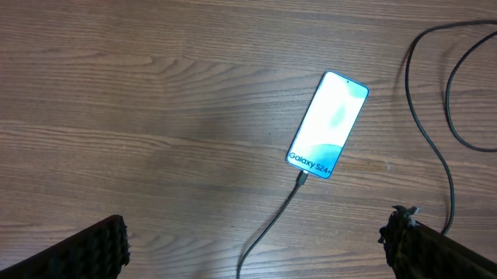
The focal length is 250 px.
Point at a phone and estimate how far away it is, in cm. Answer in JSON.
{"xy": [338, 100], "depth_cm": 39.0}
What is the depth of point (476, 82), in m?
0.397
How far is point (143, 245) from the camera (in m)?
0.410
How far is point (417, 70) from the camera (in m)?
0.396
